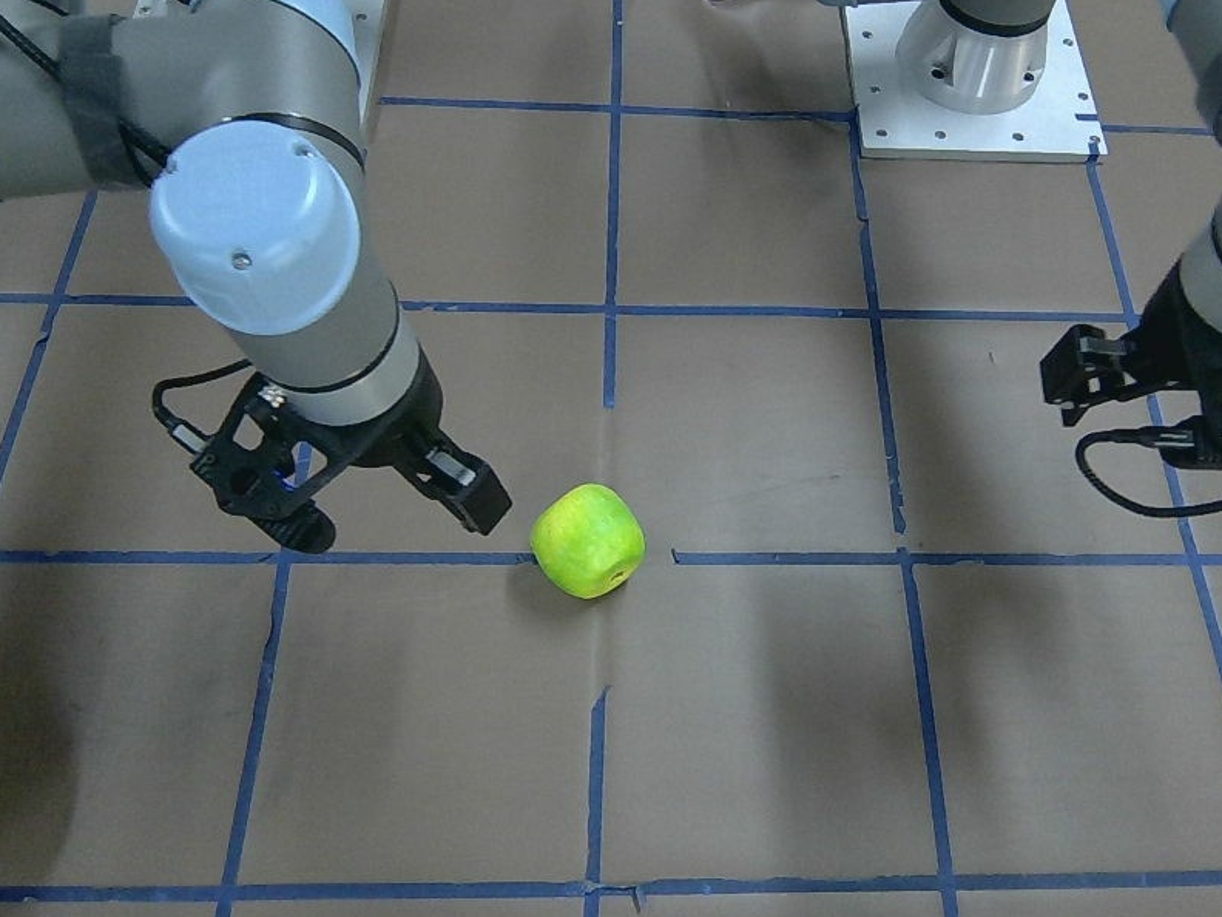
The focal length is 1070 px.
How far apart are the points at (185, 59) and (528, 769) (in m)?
0.520
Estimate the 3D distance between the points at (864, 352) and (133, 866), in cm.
68.1
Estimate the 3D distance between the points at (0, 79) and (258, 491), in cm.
21.8
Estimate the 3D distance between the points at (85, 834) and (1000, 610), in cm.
68.0
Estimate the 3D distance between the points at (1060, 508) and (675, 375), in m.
0.344
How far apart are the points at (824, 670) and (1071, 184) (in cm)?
56.8
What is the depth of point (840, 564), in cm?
86.0
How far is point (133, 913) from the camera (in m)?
0.714
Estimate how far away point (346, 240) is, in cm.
45.5
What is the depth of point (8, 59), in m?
0.473
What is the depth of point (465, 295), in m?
0.974
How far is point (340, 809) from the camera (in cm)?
75.1
